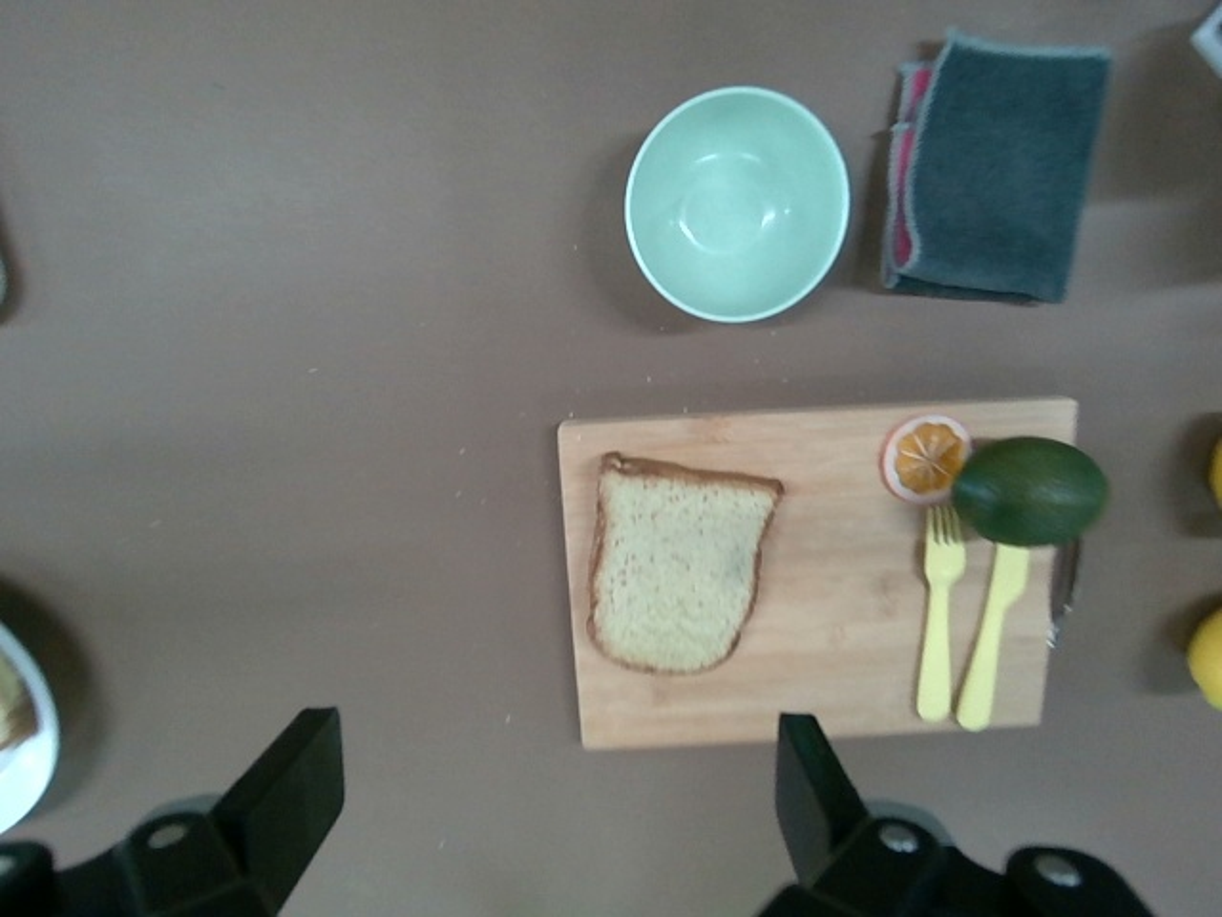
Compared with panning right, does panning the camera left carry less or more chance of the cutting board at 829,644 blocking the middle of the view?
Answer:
Less
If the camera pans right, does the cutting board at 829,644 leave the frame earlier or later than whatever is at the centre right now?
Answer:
Later
